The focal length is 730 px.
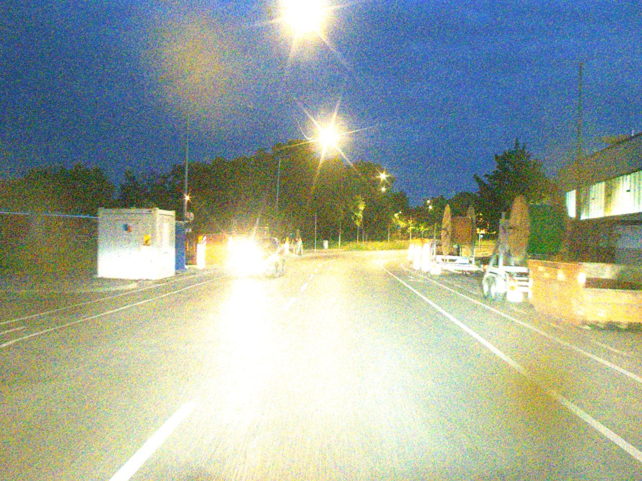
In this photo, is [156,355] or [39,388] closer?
[39,388]

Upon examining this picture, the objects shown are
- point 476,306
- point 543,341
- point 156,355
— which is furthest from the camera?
point 476,306

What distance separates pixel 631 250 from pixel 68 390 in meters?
24.8

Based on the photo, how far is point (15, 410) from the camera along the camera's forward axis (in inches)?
268

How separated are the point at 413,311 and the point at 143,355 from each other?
23.2ft

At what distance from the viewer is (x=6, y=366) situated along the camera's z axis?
30.3ft

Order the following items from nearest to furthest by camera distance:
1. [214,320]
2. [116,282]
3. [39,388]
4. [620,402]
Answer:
[620,402]
[39,388]
[214,320]
[116,282]

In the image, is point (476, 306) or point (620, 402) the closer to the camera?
point (620, 402)

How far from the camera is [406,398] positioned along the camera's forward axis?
712 cm

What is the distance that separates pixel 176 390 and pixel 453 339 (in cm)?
508

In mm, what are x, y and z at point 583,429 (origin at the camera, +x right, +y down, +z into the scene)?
(2220, 1530, 6100)

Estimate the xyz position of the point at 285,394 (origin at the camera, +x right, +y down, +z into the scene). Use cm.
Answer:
(-35, 147, 732)

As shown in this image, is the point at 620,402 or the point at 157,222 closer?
the point at 620,402

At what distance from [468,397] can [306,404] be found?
168 centimetres

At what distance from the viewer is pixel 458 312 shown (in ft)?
51.1

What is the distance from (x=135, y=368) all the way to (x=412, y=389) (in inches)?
137

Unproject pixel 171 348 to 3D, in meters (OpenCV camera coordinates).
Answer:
(-2.10, 1.44, 10.29)

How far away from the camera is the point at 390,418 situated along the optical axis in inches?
252

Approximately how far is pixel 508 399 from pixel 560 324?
7375 millimetres

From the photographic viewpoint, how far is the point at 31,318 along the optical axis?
47.2 ft

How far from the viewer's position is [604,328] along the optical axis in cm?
1356

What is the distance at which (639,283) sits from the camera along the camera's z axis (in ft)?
51.3

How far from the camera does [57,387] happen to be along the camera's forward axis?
25.4 ft
